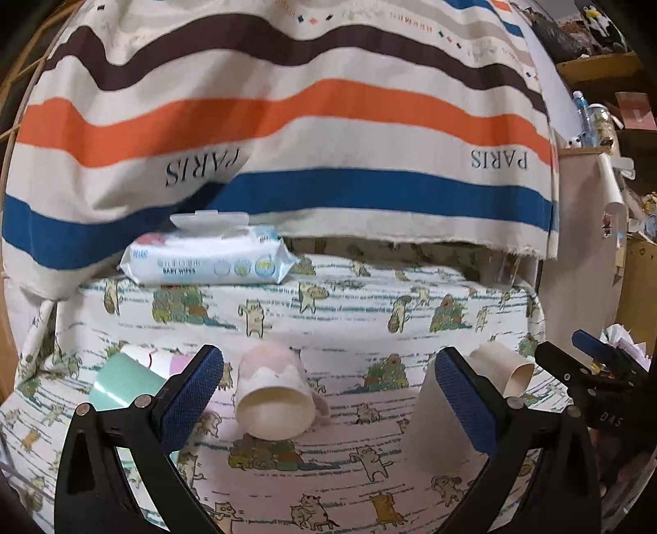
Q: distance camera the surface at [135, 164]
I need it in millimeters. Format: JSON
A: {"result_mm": 196}
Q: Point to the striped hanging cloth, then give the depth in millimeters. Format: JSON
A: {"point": [287, 123], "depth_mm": 306}
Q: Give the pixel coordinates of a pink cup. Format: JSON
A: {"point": [160, 360]}
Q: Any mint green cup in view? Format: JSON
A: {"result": true}
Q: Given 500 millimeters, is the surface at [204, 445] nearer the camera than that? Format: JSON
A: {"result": true}
